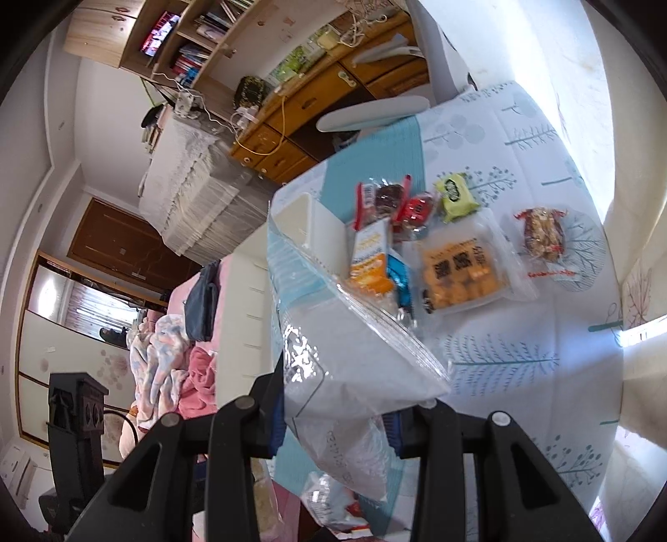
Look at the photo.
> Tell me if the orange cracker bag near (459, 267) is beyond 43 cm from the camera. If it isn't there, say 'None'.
no
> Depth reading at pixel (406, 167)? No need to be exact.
37 cm
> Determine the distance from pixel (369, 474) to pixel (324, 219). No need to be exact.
33 cm
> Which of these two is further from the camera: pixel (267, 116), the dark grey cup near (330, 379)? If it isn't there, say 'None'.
None
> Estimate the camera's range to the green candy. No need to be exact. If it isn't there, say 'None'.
27 cm
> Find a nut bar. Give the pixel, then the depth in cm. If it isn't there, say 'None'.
(542, 236), 18 cm
